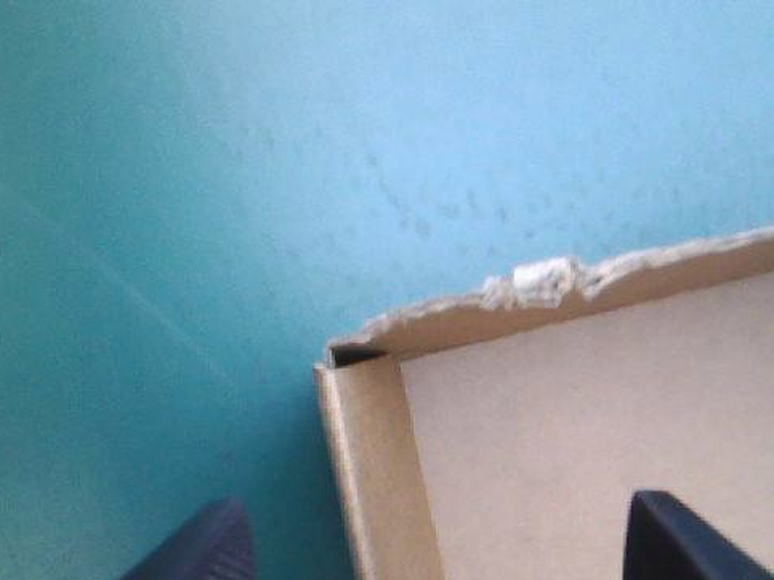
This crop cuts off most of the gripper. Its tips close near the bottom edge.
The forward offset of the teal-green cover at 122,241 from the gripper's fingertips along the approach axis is 15.1cm.
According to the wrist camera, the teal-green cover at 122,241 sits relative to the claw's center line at 1.3cm up.
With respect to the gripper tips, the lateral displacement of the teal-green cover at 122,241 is 10.0cm left.
